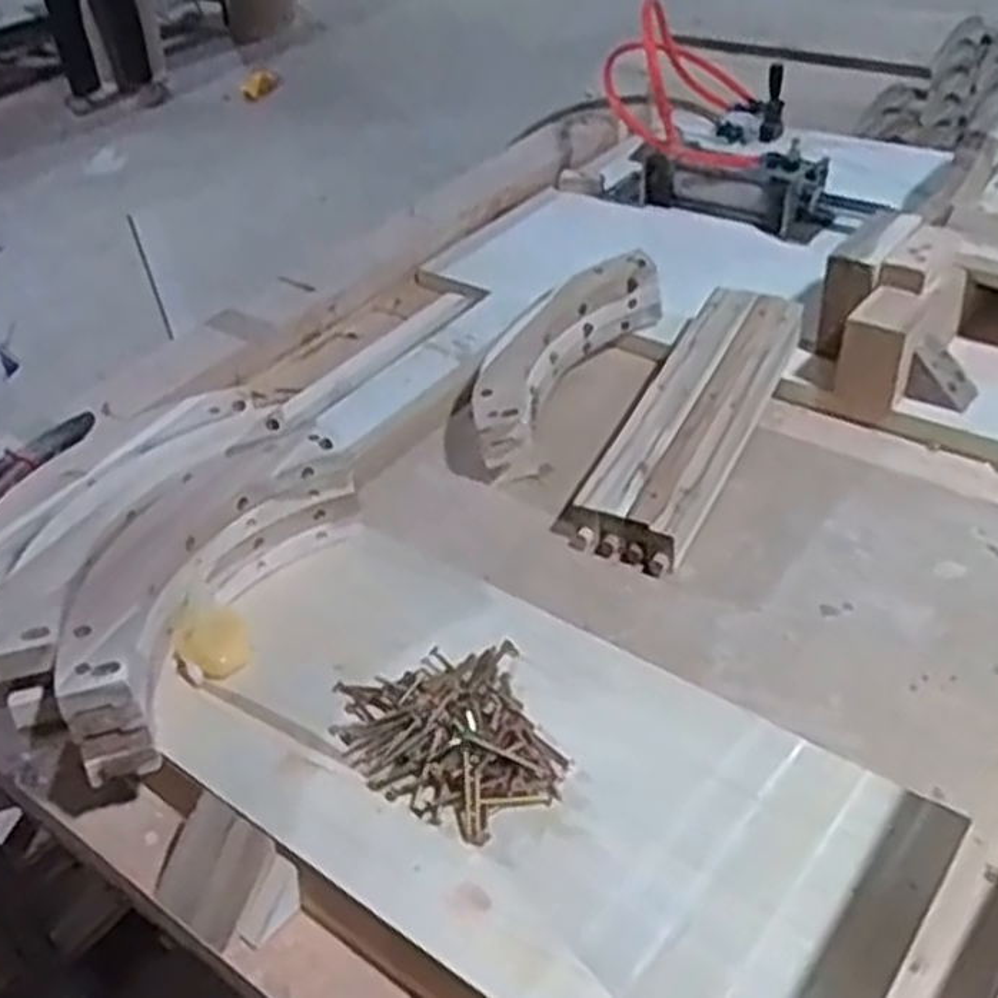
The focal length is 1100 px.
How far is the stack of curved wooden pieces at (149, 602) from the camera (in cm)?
72.4
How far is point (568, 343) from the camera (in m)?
0.957
